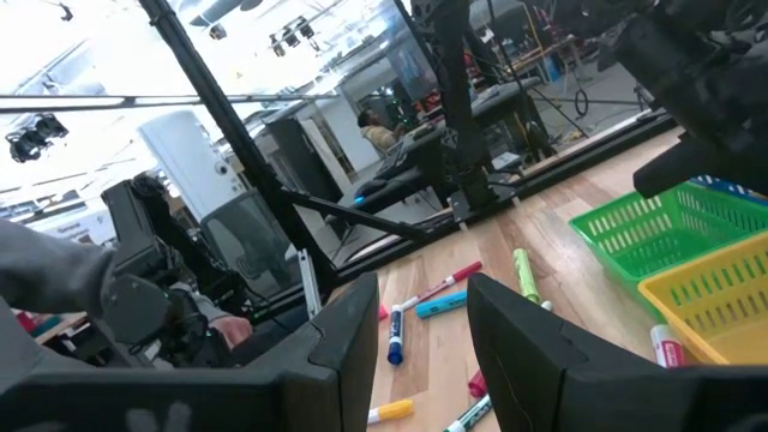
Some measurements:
Prompt: how much do i slide the jaws over and up or down so they're lined up on the green marker at pixel (478, 413)
A. 6.6 cm to the right, 20.8 cm down
B. 6.6 cm to the left, 20.8 cm down
C. 6.6 cm to the left, 20.8 cm up
D. 6.6 cm to the right, 20.8 cm up
Response: A

Prompt: How far away along the pointing direction is the orange highlighter at pixel (396, 409) from the gripper fingertips?
A. 19.4 cm
B. 8.5 cm
C. 12.8 cm
Response: A

Prompt: would 7 cm of forward travel leave the gripper short of the green marker at pixel (478, 413)
A. No
B. Yes
Response: B

Prompt: Work out how much the end effector should move sideways and vertically to point at the orange highlighter at pixel (396, 409).
A. 0.1 cm to the left, 25.1 cm down
B. 0.1 cm to the left, 25.1 cm up
Response: A

